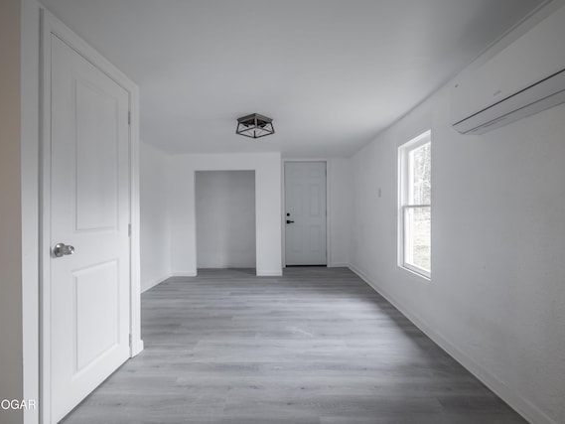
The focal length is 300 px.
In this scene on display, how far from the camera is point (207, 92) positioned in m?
2.60

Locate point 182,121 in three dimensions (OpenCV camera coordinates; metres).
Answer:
(-1.17, -1.05, 3.44)

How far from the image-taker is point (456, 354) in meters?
2.35

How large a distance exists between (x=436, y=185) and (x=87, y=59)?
113 inches

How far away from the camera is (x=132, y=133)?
2.40 metres

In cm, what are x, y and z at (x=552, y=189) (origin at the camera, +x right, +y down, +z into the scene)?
(139, -12, 154)

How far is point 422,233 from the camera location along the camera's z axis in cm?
322

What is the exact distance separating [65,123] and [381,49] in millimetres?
1983

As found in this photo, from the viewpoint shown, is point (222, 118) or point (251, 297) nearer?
point (222, 118)

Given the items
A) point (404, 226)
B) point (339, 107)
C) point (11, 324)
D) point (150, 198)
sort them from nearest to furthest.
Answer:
point (11, 324) < point (339, 107) < point (404, 226) < point (150, 198)

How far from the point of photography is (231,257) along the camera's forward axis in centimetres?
631

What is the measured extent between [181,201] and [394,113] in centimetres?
392

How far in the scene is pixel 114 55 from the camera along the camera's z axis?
78.6 inches

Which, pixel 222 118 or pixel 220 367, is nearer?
pixel 220 367

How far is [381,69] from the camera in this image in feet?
7.23

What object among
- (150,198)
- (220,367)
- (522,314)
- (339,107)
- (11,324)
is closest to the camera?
(11,324)

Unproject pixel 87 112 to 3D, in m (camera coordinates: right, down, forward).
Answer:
(-1.25, -0.64, 1.89)

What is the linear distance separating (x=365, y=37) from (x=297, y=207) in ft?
14.9

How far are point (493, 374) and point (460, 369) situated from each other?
0.90ft

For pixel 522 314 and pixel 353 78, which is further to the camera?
pixel 353 78

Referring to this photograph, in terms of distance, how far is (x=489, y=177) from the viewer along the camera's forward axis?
202cm

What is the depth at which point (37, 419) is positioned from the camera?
57.3 inches

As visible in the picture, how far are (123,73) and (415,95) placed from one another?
248 centimetres
